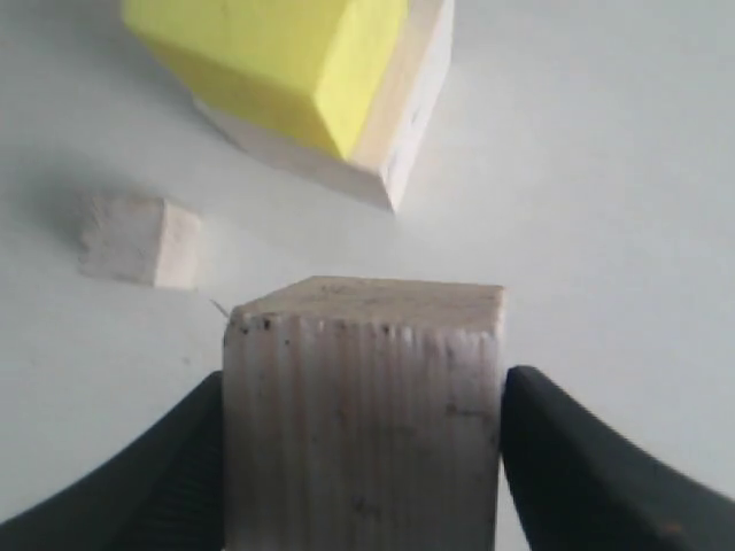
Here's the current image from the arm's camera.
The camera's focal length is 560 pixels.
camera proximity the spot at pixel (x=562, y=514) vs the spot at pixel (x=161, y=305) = spot at pixel (x=562, y=514)
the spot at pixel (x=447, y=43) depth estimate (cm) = 25.5
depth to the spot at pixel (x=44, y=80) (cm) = 32.5
